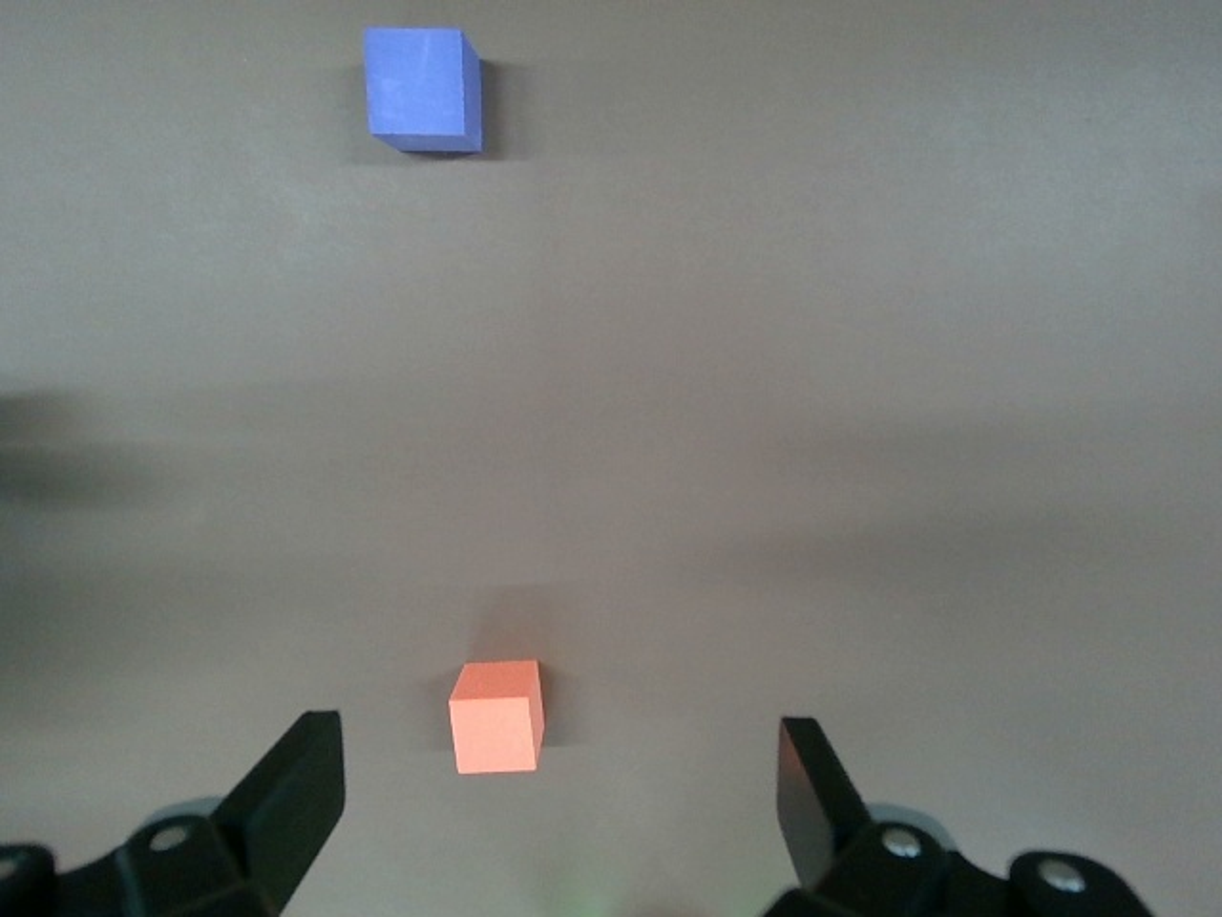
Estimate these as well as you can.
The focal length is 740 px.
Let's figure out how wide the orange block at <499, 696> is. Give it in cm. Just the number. 6.9
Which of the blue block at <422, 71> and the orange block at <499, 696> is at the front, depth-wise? blue block
